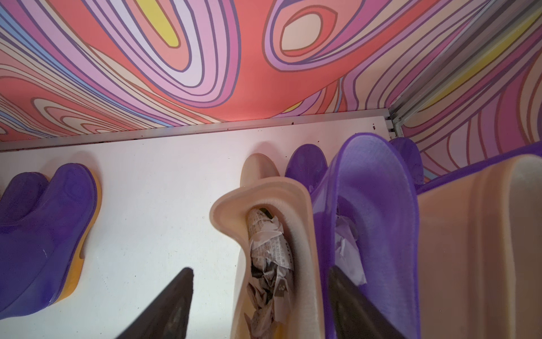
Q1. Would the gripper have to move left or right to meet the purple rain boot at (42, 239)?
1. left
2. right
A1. 1

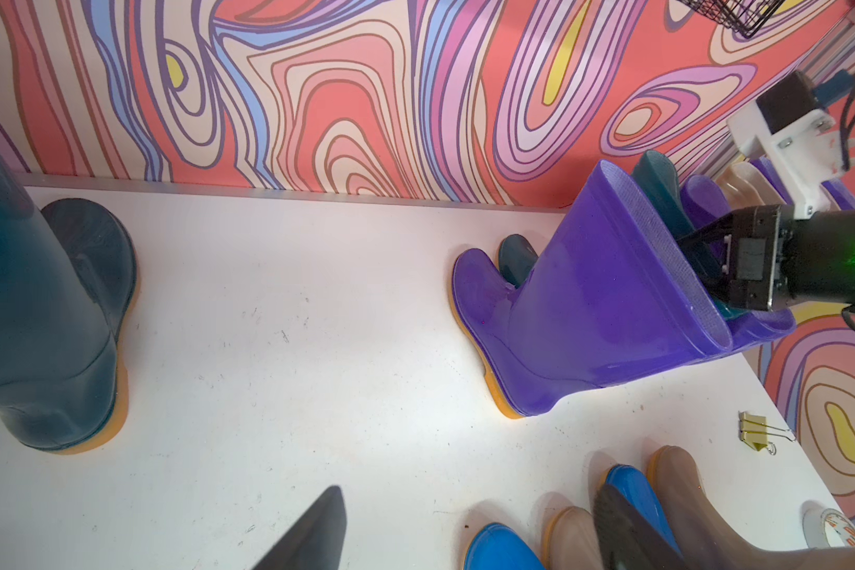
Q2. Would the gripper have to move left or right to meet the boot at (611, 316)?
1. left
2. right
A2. 2

